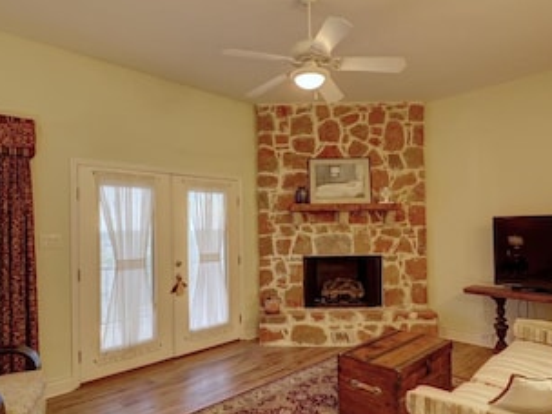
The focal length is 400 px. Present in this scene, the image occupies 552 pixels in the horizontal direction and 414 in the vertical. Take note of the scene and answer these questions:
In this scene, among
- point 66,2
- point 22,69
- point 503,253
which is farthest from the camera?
point 503,253

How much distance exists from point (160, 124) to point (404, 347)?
3.07 m

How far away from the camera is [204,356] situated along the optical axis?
419 cm

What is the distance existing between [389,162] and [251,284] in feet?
7.36

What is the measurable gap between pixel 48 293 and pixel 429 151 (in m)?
4.32

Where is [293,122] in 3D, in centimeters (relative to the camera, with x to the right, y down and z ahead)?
(21, -101, 492)

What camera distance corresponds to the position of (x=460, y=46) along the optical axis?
3.46 metres

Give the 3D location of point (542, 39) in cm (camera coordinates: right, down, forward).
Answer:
(220, -137, 335)

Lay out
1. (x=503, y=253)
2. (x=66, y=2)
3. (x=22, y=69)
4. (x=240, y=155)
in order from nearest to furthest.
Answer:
(x=66, y=2) < (x=22, y=69) < (x=503, y=253) < (x=240, y=155)

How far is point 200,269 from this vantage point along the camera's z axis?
4.43 meters

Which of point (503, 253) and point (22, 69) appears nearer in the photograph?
point (22, 69)

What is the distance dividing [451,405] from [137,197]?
3.23 m

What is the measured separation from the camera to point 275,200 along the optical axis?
4.90m

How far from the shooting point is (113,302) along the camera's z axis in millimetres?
3716

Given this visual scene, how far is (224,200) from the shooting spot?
466 cm

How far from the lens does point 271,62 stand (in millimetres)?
3712

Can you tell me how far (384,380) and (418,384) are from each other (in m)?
0.32

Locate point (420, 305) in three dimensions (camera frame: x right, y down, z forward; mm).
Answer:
(1704, 1185, 4641)

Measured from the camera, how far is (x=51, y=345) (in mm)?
3285

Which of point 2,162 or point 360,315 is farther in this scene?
point 360,315

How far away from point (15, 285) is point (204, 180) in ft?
6.75

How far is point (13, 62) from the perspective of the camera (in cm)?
321

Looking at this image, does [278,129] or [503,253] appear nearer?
[503,253]
